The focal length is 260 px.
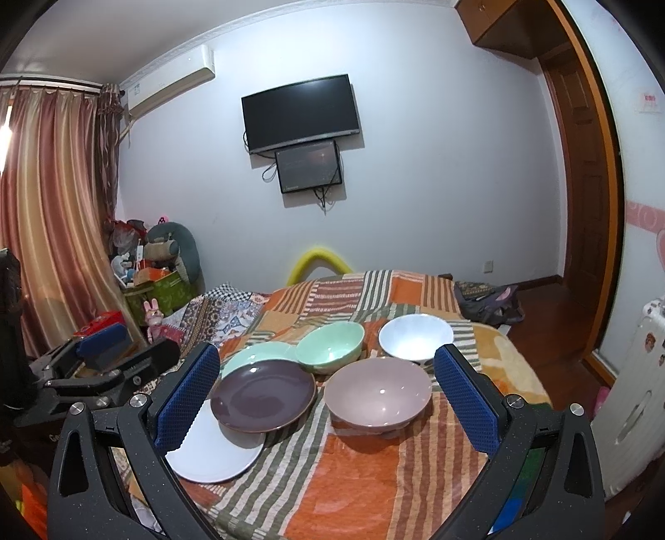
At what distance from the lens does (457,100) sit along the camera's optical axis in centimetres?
131.9

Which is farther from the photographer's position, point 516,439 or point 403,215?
point 403,215

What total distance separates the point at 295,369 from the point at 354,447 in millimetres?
206

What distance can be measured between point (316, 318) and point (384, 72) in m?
1.652

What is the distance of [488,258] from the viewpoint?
166.9cm

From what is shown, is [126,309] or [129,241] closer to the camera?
[126,309]

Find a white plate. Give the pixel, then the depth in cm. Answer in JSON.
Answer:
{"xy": [212, 449], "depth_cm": 32.9}

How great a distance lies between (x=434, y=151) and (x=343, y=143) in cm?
61.3

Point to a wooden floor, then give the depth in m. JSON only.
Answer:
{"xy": [540, 328], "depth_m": 1.223}

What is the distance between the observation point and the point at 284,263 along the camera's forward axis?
180.7cm

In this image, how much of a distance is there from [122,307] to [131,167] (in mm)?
1233

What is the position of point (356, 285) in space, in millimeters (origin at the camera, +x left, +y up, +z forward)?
(-115, -34, 950)

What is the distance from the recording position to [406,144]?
1474 millimetres

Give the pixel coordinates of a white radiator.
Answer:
[640,395]

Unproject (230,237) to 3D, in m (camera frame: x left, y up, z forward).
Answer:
(0.692, 0.284, 1.775)

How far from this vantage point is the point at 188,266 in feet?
5.507

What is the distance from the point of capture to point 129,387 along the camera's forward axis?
0.093 m

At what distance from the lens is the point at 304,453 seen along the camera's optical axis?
31.1 centimetres

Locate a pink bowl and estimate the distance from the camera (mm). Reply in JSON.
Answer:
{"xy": [378, 395], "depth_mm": 382}

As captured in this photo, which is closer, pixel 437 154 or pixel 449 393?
pixel 449 393

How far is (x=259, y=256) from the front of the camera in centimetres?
180.5

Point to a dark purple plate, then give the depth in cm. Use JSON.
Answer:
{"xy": [264, 395], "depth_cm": 43.3}

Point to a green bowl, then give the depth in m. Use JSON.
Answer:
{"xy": [333, 345], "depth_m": 0.542}
